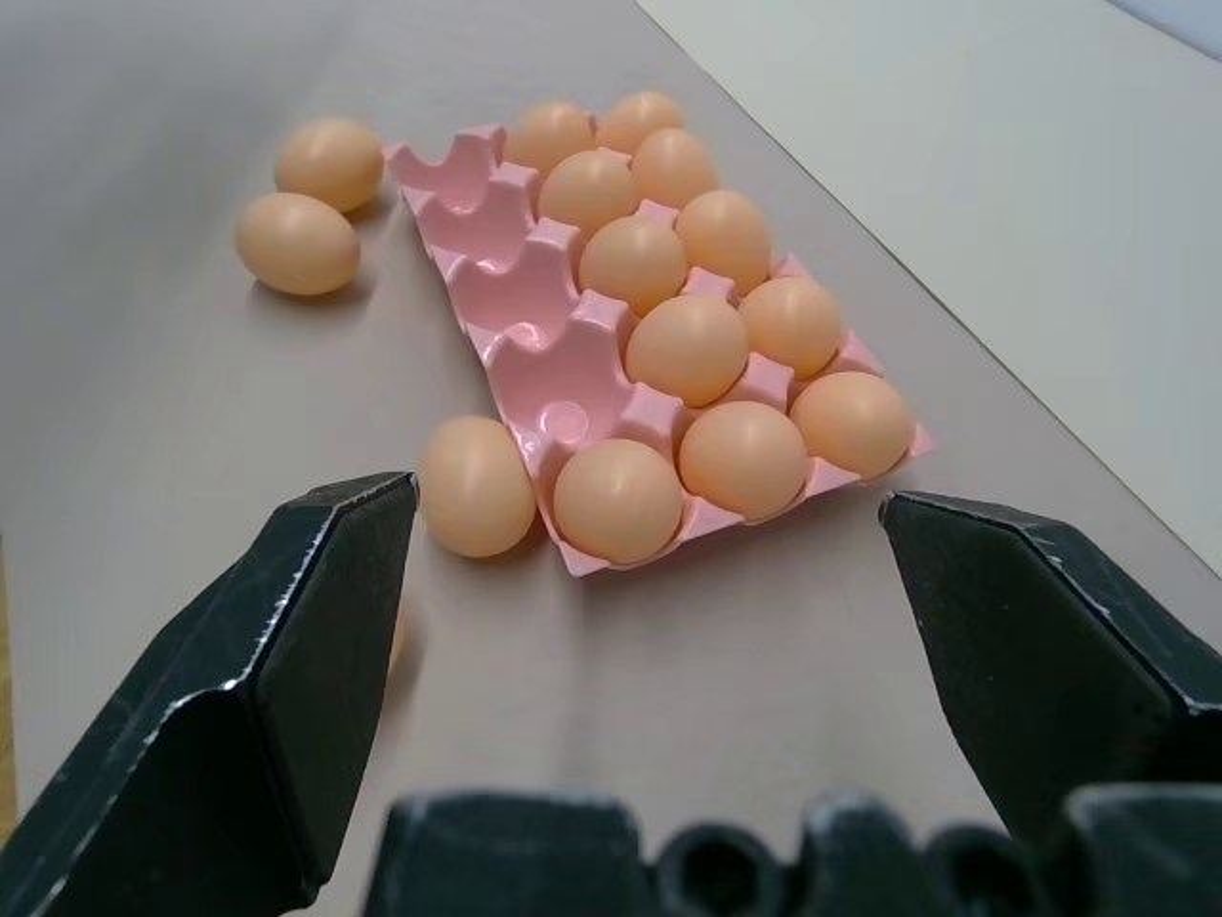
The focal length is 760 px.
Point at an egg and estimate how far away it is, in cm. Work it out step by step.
Location: (294, 239)
Edges: (235, 232), (357, 256)
Size in pixels = sqrt((357 - 235)^2 + (256 - 232)^2) = 124 px
True size: about 4.6 cm
Depth = focal length * true size / size in pixels = 760 * 4.6 / 124 = 28.2 cm
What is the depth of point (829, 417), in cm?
24.9
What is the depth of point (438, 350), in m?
0.302
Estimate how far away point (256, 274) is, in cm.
29.6
